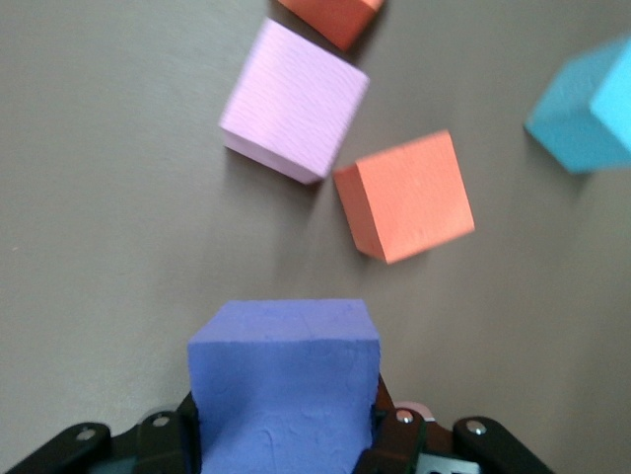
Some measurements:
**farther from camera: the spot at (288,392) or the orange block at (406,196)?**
the orange block at (406,196)

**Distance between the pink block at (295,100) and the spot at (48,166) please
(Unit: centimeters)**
16.1 cm

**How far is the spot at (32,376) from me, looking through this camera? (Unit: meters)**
0.244 m

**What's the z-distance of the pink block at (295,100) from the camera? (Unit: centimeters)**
20.0 cm

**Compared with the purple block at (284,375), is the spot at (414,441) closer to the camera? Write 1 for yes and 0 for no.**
1

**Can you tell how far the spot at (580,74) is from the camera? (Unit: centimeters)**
27.5 cm

